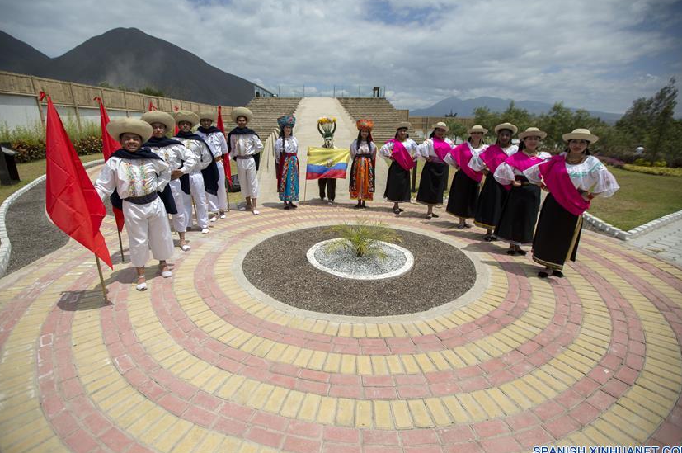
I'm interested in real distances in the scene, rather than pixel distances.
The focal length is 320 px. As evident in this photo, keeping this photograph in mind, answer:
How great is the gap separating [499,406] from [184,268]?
170 inches

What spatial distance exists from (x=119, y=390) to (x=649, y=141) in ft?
99.9

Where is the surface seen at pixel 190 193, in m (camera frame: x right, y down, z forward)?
(-2.98, -0.65, 6.14)

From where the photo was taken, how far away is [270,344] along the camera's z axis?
3.14 metres

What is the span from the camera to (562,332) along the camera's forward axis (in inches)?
139

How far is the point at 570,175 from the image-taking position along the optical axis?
4.41 meters

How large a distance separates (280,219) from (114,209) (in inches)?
130

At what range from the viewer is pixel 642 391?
2.76 meters

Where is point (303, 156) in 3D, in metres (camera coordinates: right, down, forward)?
(-1.61, -2.93, 13.17)

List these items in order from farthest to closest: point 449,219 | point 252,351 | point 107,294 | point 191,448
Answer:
point 449,219 > point 107,294 > point 252,351 > point 191,448

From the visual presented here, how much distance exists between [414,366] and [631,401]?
1.72 metres

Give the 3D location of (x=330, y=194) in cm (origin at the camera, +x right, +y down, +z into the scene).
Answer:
(-32, -91, 895)

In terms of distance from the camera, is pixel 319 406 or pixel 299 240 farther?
pixel 299 240

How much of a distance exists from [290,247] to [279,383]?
3.15m

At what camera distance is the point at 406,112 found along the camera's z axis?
3406 centimetres

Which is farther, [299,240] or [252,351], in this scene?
[299,240]

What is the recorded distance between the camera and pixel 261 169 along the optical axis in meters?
11.5

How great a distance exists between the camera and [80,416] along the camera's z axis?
2.26 meters

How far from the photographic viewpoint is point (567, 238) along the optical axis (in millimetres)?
4636

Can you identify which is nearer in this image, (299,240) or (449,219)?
(299,240)

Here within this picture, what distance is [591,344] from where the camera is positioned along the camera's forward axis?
335 cm

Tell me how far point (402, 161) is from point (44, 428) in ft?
23.7

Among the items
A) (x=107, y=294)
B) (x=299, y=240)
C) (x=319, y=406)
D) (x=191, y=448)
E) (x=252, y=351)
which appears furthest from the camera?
(x=299, y=240)
